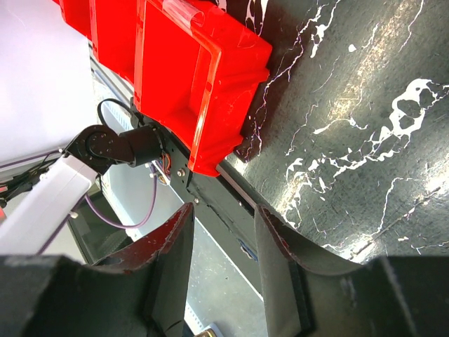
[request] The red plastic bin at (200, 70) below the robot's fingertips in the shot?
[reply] No.
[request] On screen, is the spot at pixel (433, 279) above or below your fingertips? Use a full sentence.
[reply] The spot at pixel (433, 279) appears below the fingertips in the picture.
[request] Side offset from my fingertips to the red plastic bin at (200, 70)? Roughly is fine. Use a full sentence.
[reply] The side-to-side move that centers the gripper on the red plastic bin at (200, 70) is 3 centimetres to the left.
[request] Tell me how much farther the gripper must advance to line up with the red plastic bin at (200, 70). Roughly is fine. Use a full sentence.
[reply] The remaining forward travel before the fingers are even with the red plastic bin at (200, 70) is 24 centimetres.
